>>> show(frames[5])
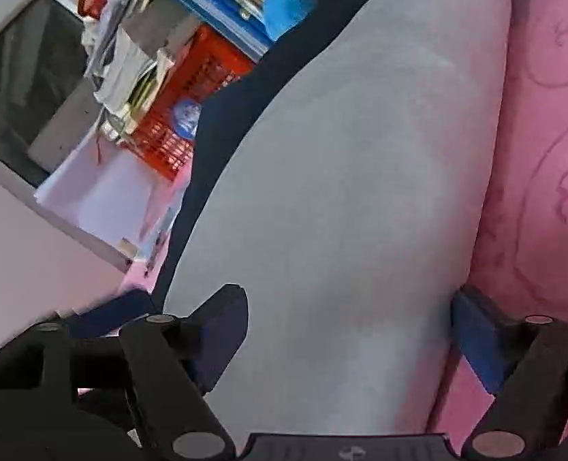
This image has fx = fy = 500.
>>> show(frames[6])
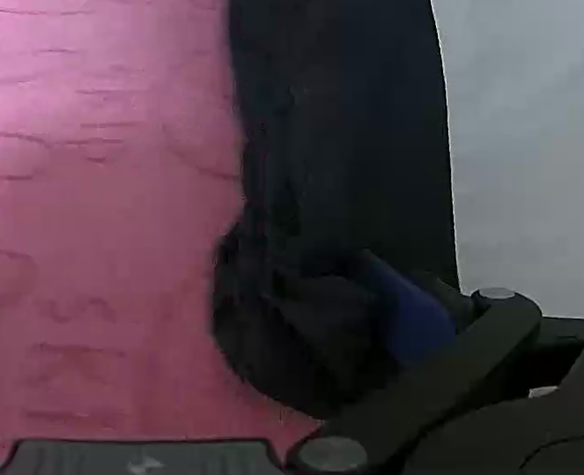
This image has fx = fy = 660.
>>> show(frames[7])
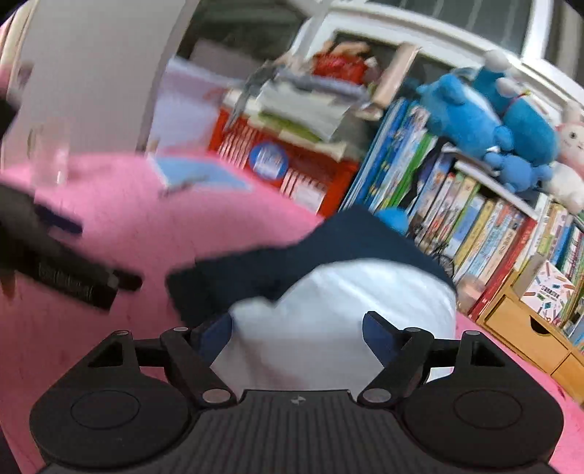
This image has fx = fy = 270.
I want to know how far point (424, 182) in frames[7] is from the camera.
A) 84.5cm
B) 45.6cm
B)
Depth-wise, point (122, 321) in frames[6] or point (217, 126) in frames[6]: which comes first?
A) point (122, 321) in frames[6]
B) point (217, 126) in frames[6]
A)
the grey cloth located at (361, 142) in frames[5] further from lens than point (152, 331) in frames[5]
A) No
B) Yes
B)
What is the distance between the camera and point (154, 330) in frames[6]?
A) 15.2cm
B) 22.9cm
A)
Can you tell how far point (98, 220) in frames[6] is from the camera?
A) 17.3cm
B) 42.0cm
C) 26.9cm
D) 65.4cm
A)
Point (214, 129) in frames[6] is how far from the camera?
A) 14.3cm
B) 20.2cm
B)
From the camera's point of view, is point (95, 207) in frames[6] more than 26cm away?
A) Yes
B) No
B)
